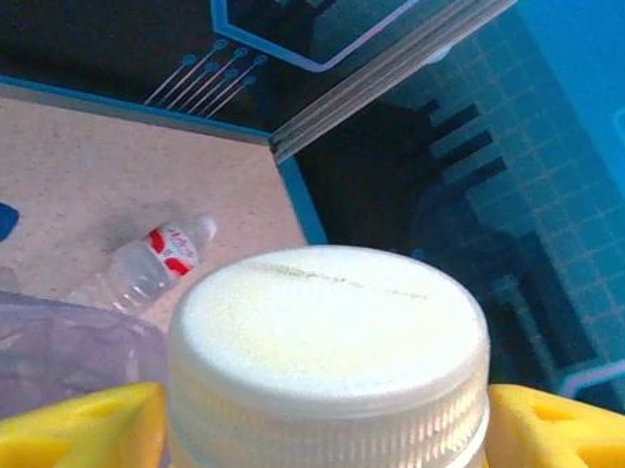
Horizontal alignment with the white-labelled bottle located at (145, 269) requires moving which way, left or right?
left
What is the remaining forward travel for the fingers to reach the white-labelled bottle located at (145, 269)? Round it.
34 centimeters
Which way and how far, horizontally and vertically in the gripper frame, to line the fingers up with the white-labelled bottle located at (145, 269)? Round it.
left 16 centimeters, down 19 centimeters
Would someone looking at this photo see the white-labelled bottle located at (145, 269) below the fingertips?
no
